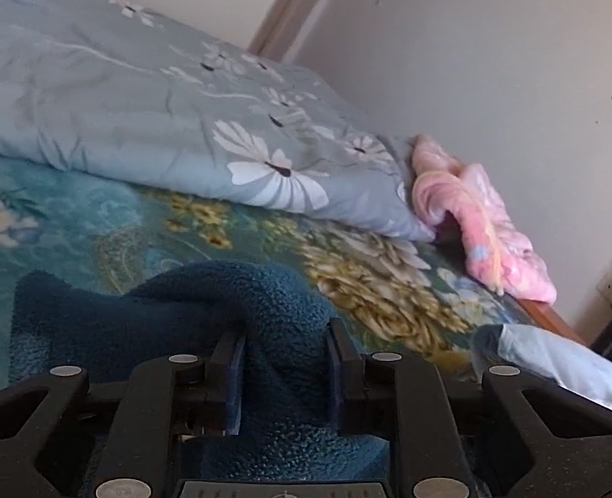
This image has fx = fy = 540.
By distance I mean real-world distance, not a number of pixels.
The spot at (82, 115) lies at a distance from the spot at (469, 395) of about 63.2cm.
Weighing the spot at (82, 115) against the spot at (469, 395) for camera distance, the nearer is the spot at (469, 395).
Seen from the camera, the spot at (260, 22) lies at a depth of 201.8cm.
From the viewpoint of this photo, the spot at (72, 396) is 8.4cm away.
